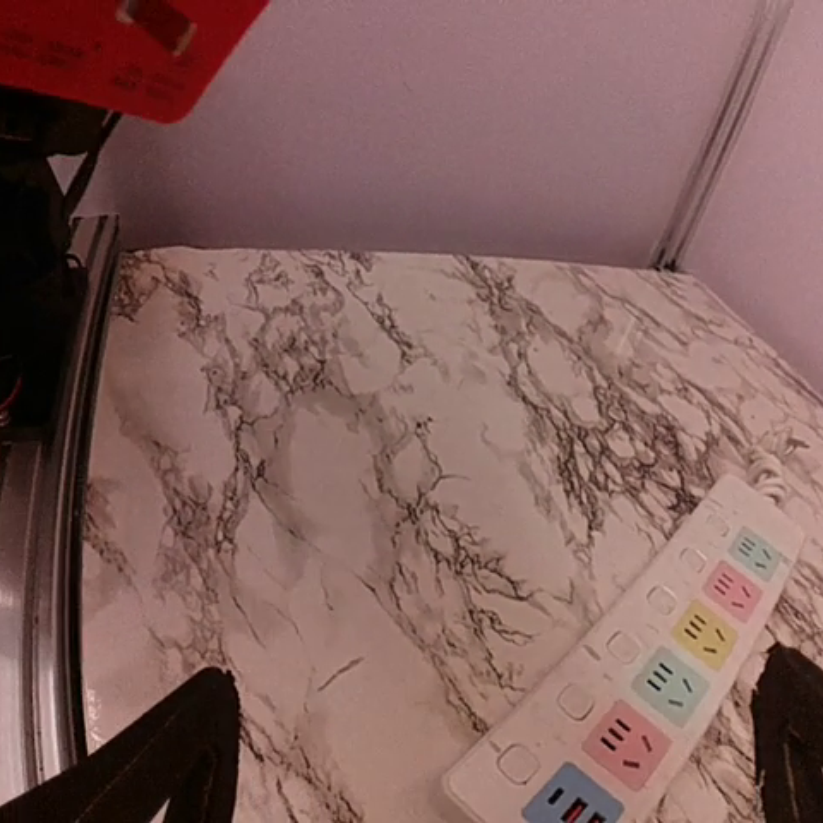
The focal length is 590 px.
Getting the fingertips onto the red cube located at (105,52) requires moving two inches to the left, four inches up and one inch forward.
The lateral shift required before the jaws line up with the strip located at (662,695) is three inches to the right.
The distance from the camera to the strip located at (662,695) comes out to ten inches.
